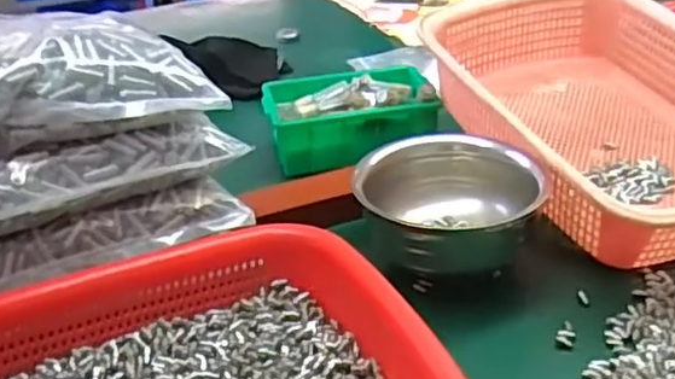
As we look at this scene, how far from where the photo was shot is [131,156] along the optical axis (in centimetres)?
43.5

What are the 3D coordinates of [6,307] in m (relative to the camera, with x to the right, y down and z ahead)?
(-0.170, 0.060, 0.382)

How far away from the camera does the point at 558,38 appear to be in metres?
0.67

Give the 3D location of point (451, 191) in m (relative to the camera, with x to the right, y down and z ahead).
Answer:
(0.078, 0.001, 0.500)

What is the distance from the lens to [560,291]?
467mm

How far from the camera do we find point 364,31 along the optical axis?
956 millimetres

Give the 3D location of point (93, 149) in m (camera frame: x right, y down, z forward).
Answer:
(-0.141, -0.023, 0.430)

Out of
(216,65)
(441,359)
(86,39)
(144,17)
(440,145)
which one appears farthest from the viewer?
(144,17)

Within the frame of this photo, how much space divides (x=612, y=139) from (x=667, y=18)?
0.383ft

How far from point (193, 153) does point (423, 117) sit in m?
0.24

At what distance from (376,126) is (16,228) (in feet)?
0.98

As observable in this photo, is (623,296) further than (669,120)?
No

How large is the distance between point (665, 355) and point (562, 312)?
0.231ft

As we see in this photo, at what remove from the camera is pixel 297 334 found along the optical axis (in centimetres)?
37.9

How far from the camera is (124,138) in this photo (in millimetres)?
434

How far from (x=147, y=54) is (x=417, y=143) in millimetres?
184

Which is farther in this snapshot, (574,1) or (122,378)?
(574,1)

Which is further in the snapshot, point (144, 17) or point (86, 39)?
point (144, 17)

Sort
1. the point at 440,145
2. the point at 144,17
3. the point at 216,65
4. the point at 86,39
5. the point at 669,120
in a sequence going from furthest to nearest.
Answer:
the point at 144,17
the point at 216,65
the point at 669,120
the point at 440,145
the point at 86,39

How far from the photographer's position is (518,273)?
0.49 m

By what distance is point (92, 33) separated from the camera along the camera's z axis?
42.7 centimetres

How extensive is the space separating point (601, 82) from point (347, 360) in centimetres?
41.1

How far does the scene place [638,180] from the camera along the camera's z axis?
550 mm
